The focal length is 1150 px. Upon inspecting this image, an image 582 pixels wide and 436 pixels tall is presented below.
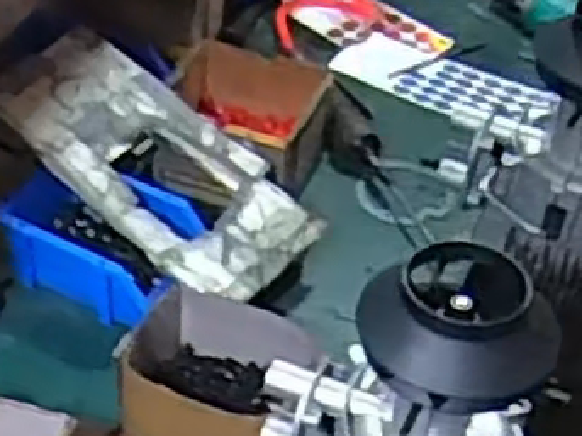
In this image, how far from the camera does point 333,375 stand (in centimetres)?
72.5

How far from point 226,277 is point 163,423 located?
0.165m

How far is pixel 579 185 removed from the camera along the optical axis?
0.879 meters

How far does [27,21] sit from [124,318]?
1.296 feet

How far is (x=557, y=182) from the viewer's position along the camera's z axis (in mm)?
880

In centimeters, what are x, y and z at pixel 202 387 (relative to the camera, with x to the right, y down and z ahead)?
(-7.7, 14.8, 99.1)

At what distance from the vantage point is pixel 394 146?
4.081 feet

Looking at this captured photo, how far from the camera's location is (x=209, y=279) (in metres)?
1.008

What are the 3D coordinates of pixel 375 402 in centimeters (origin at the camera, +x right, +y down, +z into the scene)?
(5.1, 11.3, 70.0)

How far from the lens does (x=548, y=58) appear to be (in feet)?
2.731

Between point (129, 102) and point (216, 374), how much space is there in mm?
273

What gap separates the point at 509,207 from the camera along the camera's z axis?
2.984ft

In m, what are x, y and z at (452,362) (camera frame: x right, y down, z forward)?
(0.082, 0.074, 0.591)

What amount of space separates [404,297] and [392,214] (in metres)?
0.568

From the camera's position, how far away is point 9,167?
45.42 inches

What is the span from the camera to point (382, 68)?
1414 mm

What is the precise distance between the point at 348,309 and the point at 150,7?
43.0cm
